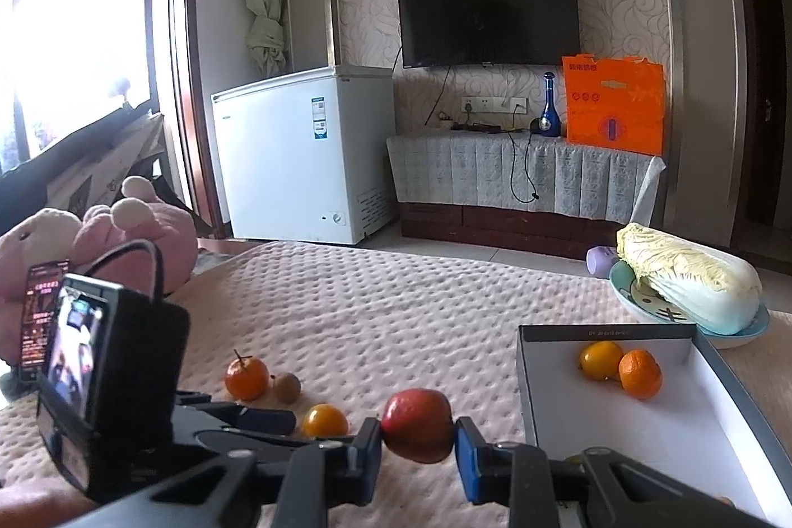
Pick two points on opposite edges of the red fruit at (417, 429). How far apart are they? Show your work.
Physical size ≈ 2.4 cm
Opposite edges: (417, 388), (417, 462)
Apparent size = 462 − 388 = 74 px
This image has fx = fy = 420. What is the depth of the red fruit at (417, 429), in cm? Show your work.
Distance = focal length × physical size / apparent size = 420 × 2.4 / 74 = 13.6 cm
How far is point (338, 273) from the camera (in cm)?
55.6
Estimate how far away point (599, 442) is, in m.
0.268
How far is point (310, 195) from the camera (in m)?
1.864
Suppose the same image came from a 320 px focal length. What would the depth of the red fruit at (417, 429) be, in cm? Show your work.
Distance = focal length × physical size / apparent size = 320 × 2.4 / 74 = 10.4 cm
